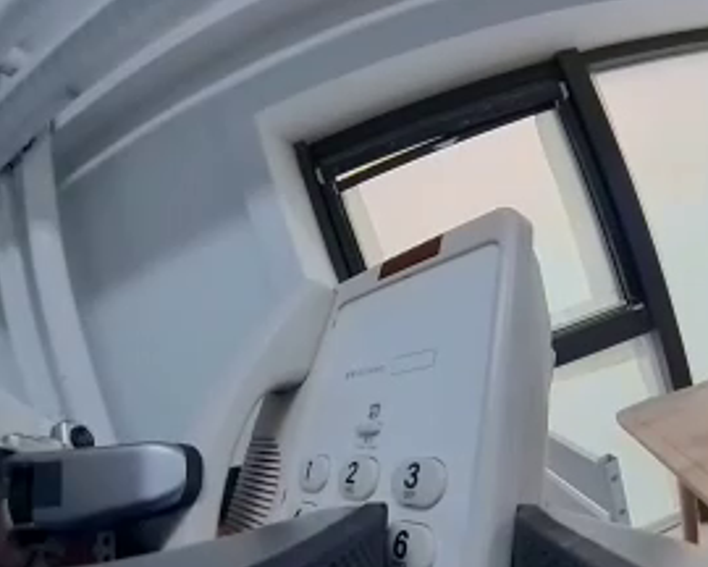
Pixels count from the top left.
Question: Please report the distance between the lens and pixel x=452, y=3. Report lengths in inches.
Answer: Approximately 36.9 inches

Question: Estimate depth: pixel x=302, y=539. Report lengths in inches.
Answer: Approximately 3.1 inches

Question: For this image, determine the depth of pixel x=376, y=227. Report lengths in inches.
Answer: Approximately 52.5 inches

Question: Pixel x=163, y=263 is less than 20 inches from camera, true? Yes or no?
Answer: No

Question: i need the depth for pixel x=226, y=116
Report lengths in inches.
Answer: Approximately 43.1 inches

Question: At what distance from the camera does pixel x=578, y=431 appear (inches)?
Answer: Approximately 43.2 inches

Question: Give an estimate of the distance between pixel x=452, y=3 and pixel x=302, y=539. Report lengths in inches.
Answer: Approximately 47.4 inches

